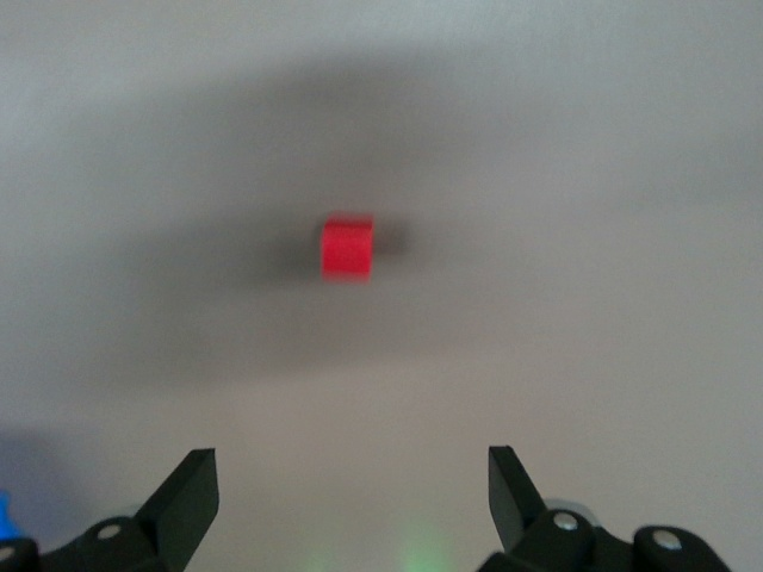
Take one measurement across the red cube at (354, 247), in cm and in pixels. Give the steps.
Actual size ≈ 3.9 cm
Endpoints: (319, 246), (374, 249)
Size in pixels = √((374 - 319)² + (249 - 246)²) = 55 px
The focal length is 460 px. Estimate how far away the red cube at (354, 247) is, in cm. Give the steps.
Depth = focal length · actual size / size in pixels = 460 · 3.9 / 55 = 32.6 cm
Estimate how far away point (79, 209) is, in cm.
35.5
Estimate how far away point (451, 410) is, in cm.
44.2
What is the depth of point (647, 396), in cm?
42.6
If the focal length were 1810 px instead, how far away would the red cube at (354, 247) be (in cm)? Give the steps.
Depth = focal length · actual size / size in pixels = 1810 · 3.9 / 55 = 128.3 cm
